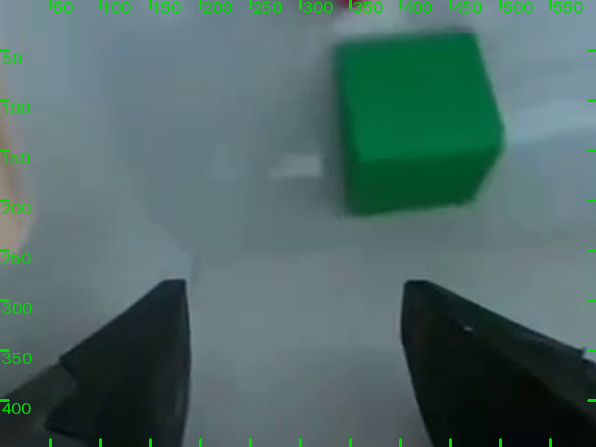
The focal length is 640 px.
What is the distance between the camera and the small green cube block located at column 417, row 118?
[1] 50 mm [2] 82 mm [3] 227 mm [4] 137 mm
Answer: [4]
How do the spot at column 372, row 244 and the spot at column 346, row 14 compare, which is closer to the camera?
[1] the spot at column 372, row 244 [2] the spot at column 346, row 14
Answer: [2]
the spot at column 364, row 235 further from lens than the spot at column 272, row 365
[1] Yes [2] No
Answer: [1]
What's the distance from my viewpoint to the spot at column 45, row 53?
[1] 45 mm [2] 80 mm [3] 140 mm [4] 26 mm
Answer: [3]
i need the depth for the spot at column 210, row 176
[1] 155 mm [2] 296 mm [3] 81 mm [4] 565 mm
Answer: [1]
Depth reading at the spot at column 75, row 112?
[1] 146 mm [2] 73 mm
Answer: [1]
